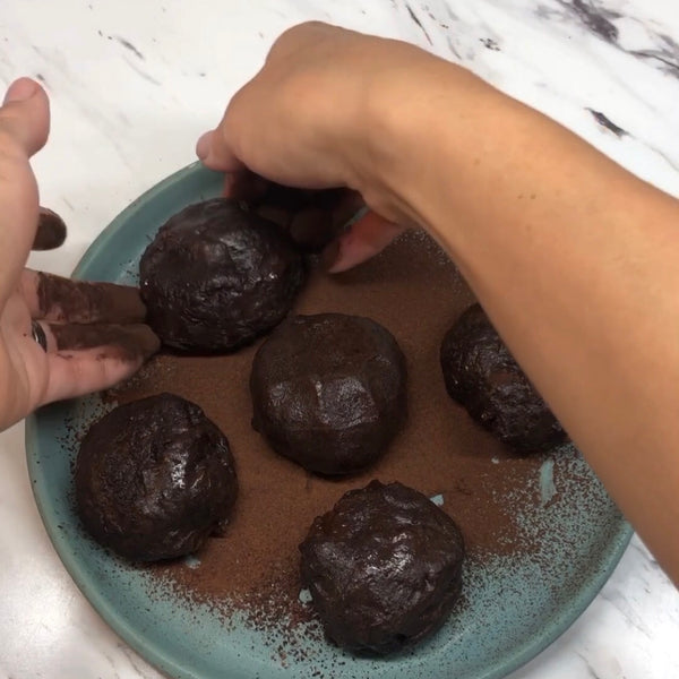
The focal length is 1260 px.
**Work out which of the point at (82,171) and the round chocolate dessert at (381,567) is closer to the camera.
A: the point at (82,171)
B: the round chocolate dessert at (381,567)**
B

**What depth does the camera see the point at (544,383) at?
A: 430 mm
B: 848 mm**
A

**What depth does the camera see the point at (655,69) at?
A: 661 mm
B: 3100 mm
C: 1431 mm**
A

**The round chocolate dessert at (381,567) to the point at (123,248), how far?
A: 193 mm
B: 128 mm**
A

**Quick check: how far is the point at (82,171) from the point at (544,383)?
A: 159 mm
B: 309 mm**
B

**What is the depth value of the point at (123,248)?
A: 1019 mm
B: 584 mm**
B

